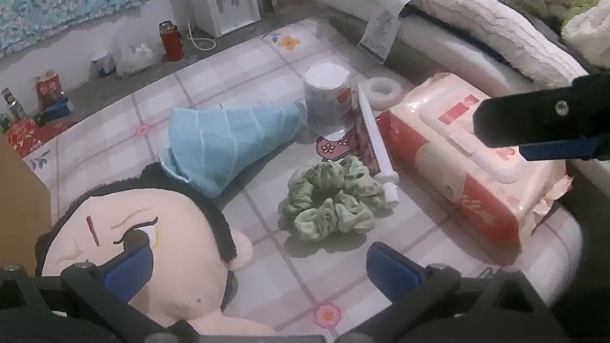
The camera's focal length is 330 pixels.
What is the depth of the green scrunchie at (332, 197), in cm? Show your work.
Real size ~ 8.6 cm
Edge pixels: (281, 207), (383, 190)
Size in the image = sqrt((383 - 281)**2 + (207 - 190)**2) = 103 px
Distance = focal length * real size / size in the image = 330 * 8.6 / 103 = 27.6 cm
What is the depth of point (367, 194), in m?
0.256
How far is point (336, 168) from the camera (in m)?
0.277
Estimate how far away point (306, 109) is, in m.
0.353
